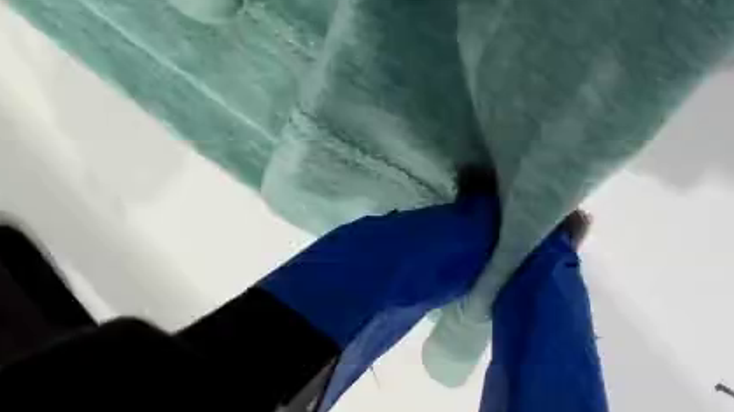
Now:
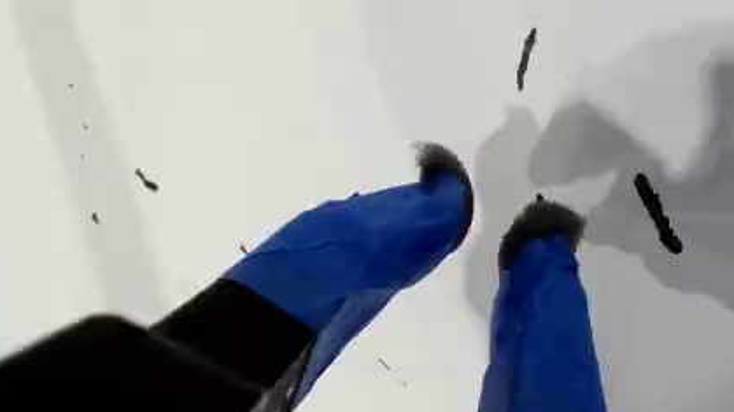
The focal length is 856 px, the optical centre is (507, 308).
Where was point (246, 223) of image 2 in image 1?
out of view
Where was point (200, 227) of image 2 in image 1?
out of view
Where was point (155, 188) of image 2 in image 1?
out of view
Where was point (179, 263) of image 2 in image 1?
out of view
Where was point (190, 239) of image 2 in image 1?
out of view
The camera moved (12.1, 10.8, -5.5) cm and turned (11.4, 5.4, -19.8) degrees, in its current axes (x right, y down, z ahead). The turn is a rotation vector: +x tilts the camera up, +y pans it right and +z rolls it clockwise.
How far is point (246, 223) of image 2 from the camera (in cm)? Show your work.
Same point in image 1: out of view, so can't triangulate
Depth by eye ≈ 21.8 cm
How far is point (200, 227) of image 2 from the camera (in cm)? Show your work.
Same point in image 1: out of view, so can't triangulate
Depth by eye ≈ 23.1 cm
